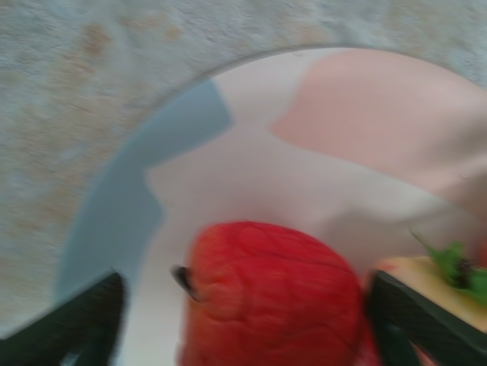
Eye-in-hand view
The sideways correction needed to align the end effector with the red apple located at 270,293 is 0.6 cm right.
